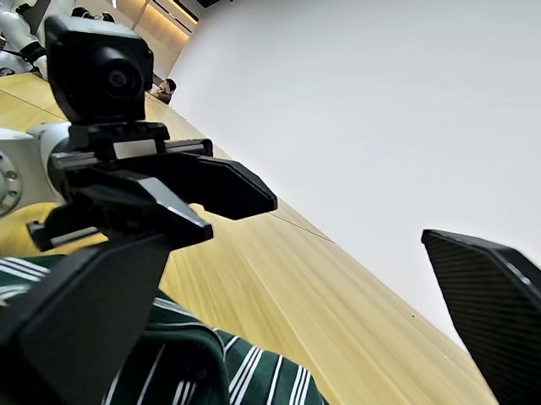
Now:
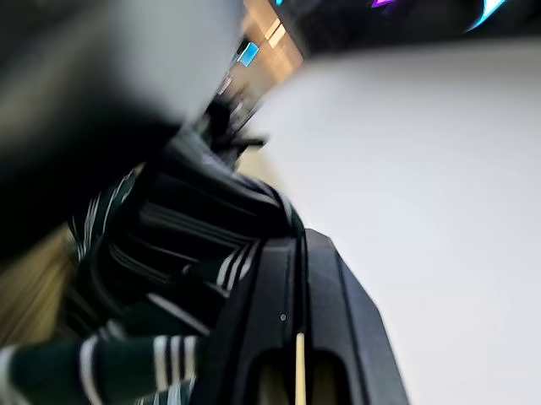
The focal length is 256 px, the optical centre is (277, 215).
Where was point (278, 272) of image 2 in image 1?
on the gripper
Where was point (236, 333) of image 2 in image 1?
on the gripper
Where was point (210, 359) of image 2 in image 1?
on the gripper
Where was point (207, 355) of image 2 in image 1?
on the gripper
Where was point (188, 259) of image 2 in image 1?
moved
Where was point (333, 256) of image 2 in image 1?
on the gripper
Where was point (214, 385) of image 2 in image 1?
on the gripper
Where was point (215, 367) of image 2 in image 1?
on the gripper
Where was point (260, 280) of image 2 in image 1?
on the gripper
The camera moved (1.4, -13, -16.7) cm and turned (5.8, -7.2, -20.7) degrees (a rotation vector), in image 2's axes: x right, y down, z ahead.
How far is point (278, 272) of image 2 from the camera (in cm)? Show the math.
Match in image 1: it moves with the camera, so can't triangulate
Estimated depth ~ 6.8 cm
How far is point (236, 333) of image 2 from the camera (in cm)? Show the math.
Match in image 1: it moves with the camera, so can't triangulate
Estimated depth ~ 5.7 cm
